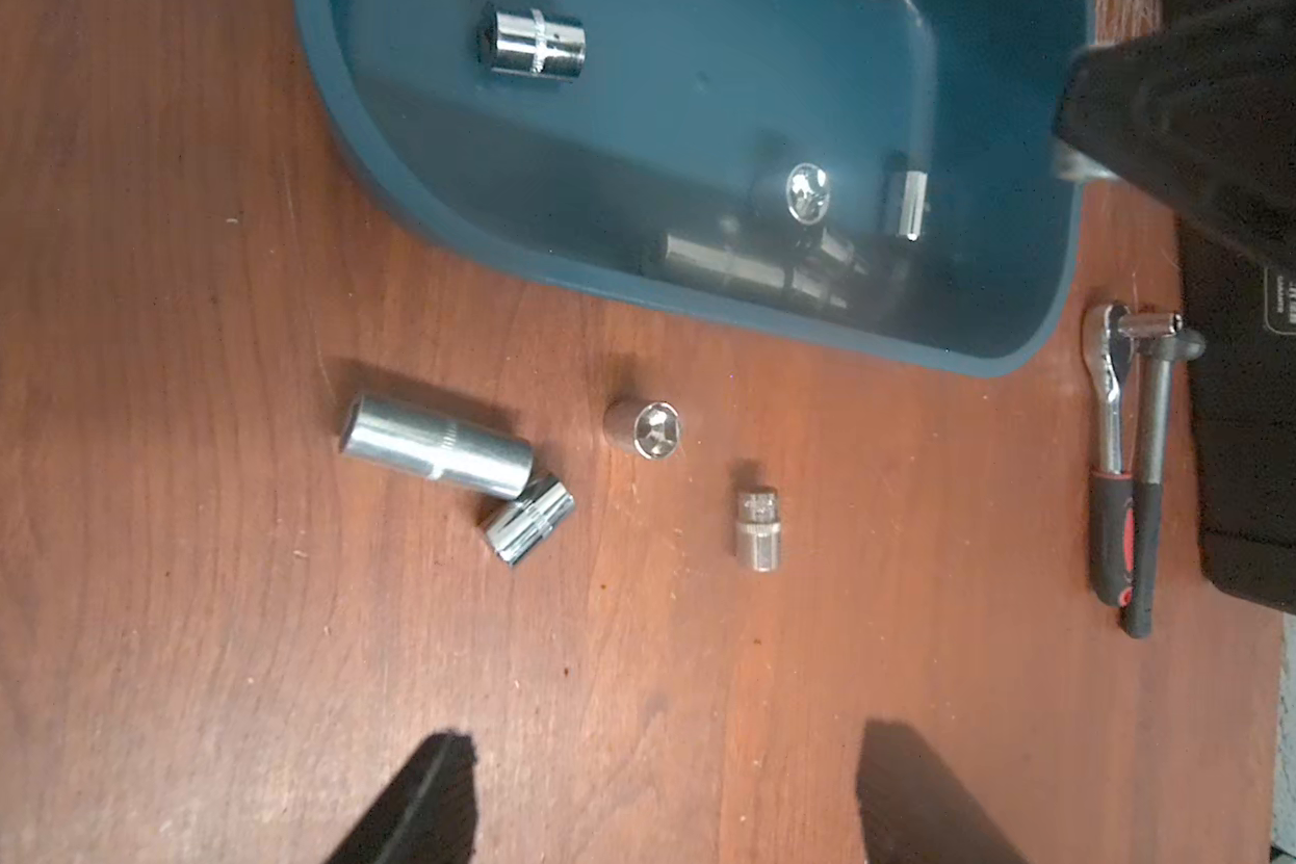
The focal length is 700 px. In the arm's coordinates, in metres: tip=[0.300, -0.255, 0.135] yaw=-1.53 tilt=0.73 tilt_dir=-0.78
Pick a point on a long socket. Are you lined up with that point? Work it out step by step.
Long socket: at (437, 446)
Where the gripper would land, going straight down: (441, 536)
Error right in the picture ≈ -0.005 m
Error up in the picture ≈ 0.026 m
Picture right, in the arm's axes = (cos(yaw), sin(yaw)) = (cos(-1.53), sin(-1.53)) = (0.041, -0.999)
Picture up, in the arm's axes = (-sin(yaw), cos(yaw)) = (0.999, 0.041)
Move = error right × picture right + error up × picture up = -0.005 × (0.041, -0.999) + 0.026 × (0.999, 0.041) = (0.026, 0.006) m
New position = tip + move = (0.300, -0.255) + (0.026, 0.006) = (0.326, -0.249) m
Distance to move = √(0.026² + 0.006²) = 0.027 m
Lined up (within 0.02 m)? 0.027 ≥ 0.02, so no
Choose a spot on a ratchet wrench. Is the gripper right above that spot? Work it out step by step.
Ratchet wrench: at (1114, 446)
Where the gripper would land, going straight down: (441, 536)
Error right in the picture ≈ 0.348 m
Error up in the picture ≈ -0.001 m
Picture right, in the arm's axes = (cos(yaw), sin(yaw)) = (cos(-1.53), sin(-1.53)) = (0.041, -0.999)
Picture up, in the arm's axes = (-sin(yaw), cos(yaw)) = (0.999, 0.041)
Move = error right × picture right + error up × picture up = 0.348 × (0.041, -0.999) + (-0.001) × (0.999, 0.041) = (0.013, -0.348) m
New position = tip + move = (0.300, -0.255) + (0.013, -0.348) = (0.313, -0.603) m
Distance to move = √(0.013² + (-0.348)²) = 0.348 m
Lined up (within 0.02 m)? 0.348 ≥ 0.02, so no
